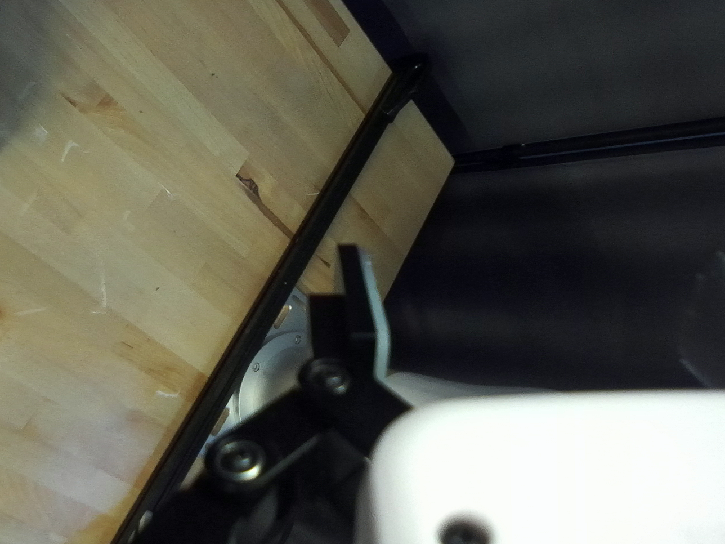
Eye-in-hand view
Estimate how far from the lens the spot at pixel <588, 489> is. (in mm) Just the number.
71

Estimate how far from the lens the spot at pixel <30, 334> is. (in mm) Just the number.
426

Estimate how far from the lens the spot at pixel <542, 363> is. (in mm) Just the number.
803

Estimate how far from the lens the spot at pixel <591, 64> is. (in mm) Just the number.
757

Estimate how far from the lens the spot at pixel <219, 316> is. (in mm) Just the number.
547

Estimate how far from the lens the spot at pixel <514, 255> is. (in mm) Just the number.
886

